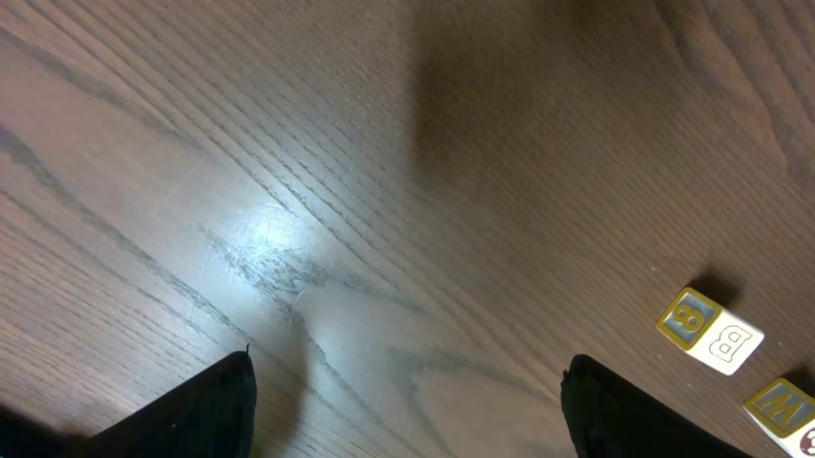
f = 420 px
how far do I still have to push forward to be even with the cube at 715,336
Use centimetres.
=> 9.4 centimeters
Lateral offset direction of the cube at 715,336 relative to the TCP: left or right?
=> Right
